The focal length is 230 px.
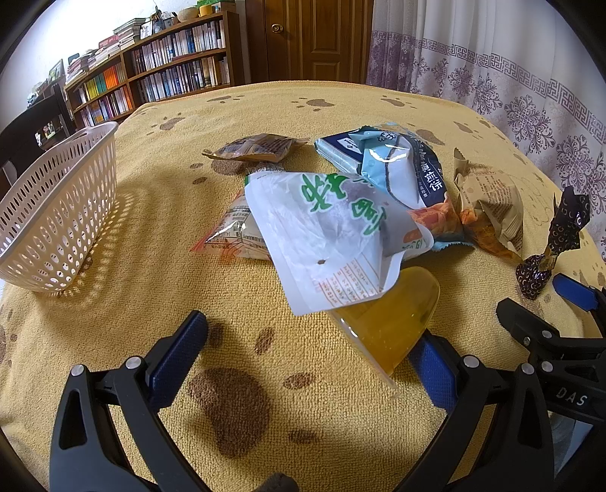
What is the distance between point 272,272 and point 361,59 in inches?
66.01

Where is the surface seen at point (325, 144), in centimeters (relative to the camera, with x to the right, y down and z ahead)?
(2.1, -8.9, 18.7)

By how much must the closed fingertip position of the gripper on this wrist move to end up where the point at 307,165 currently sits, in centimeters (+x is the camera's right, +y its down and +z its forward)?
(0.6, -10.6, 6.2)

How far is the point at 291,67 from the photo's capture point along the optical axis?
122.3 centimetres

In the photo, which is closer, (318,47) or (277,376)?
(277,376)

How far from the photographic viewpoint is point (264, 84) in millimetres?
369

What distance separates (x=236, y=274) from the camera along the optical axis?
5.08 inches

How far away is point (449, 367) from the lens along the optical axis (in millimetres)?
64

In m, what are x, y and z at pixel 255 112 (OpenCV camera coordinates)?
(-0.062, -0.186, 0.277)

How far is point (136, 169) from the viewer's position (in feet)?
0.652

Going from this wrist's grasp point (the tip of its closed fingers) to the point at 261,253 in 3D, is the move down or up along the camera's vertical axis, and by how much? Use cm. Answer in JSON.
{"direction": "up", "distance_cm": 3.2}

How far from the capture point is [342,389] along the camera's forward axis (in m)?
0.092

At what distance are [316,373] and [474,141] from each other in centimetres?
38.7

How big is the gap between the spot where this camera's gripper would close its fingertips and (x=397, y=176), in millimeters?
100

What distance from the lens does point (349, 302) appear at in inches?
2.94

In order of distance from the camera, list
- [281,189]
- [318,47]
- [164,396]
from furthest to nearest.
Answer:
[318,47] → [281,189] → [164,396]

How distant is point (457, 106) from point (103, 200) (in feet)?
2.077

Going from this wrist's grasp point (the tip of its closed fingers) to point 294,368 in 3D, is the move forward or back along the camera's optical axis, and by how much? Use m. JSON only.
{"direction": "back", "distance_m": 0.032}

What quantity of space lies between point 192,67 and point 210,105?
1333 mm

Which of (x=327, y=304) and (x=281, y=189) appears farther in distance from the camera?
(x=281, y=189)

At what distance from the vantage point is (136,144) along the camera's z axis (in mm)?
237

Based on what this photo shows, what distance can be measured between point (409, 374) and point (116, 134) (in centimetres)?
46.6

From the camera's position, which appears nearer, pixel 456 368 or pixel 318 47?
pixel 456 368

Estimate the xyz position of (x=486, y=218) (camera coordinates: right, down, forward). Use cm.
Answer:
(11.5, -1.8, 11.0)

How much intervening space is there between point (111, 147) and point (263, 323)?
0.174 meters

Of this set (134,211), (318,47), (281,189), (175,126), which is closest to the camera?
(281,189)

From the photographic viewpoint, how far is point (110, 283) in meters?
0.120
